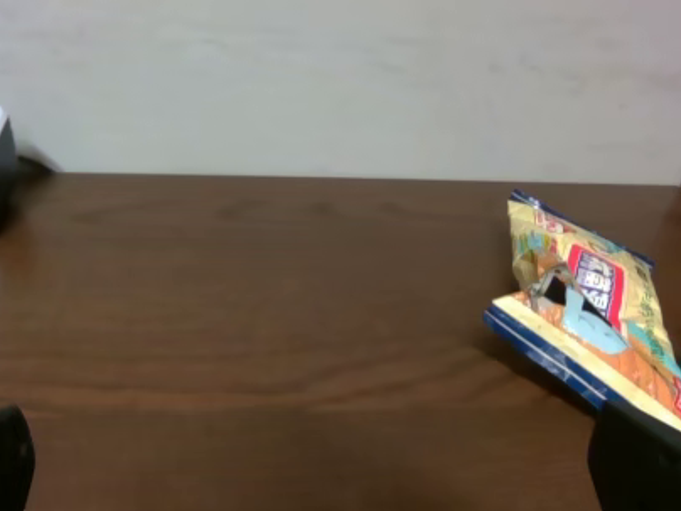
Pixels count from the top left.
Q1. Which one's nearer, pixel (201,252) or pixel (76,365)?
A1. pixel (76,365)

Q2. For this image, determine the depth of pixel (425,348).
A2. 376 mm

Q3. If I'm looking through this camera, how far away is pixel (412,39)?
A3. 546 mm

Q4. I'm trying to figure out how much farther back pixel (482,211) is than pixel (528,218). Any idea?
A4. 130 mm

